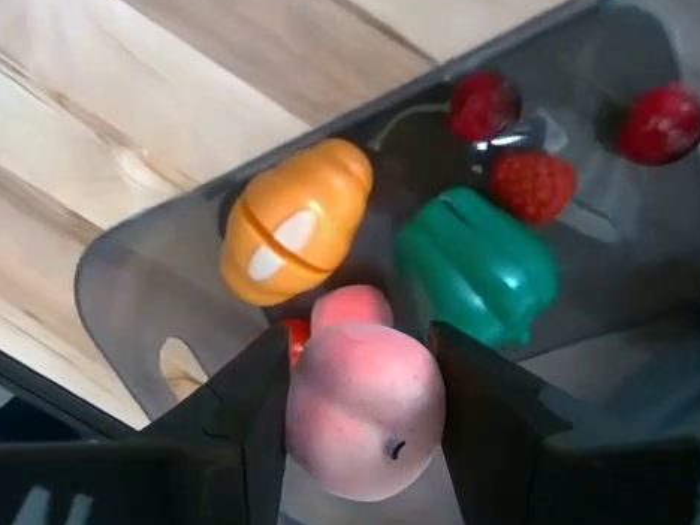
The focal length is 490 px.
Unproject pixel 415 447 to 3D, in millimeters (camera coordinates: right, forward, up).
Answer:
(11, 88, -33)

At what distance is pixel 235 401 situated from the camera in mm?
69

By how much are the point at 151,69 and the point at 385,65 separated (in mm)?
89

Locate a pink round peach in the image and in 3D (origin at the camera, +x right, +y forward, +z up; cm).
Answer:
(365, 398), at (0.3, 8.6, -2.4)

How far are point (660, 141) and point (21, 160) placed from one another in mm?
242

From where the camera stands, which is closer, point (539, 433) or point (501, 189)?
point (539, 433)

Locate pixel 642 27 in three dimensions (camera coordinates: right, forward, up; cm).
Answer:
(9.6, 16.4, 7.7)

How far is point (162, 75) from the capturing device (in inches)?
7.14

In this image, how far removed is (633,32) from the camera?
0.542 feet

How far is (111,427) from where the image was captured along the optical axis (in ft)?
0.82

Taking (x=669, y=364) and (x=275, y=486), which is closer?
(x=275, y=486)

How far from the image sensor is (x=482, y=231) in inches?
6.16

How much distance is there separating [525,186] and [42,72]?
188 mm

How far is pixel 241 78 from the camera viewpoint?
7.09 inches

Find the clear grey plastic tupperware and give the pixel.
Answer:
(138, 268)

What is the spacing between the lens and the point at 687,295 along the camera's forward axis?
0.20 m

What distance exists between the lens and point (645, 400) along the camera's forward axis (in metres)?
0.21

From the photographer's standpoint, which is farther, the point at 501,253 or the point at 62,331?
the point at 62,331

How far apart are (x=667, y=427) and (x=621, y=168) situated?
10.2cm
